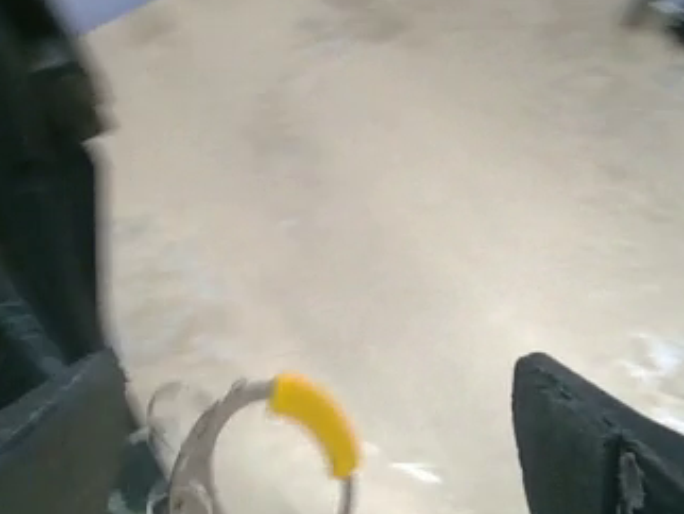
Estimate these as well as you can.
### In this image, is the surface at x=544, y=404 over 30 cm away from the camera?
no

